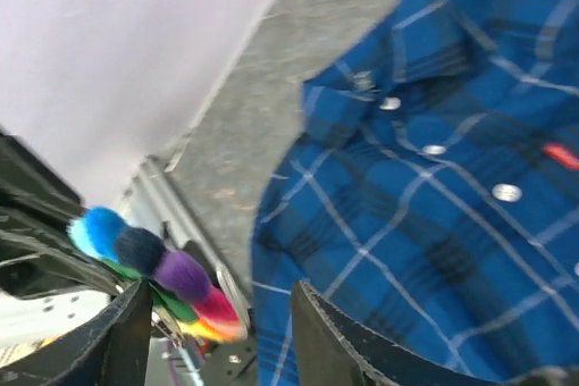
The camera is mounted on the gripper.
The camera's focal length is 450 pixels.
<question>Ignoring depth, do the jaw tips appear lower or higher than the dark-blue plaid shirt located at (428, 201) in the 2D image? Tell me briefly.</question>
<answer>The jaw tips are lower in the 2D image.</answer>
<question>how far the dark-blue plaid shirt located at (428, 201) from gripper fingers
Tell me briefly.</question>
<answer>About 28.2 cm.</answer>
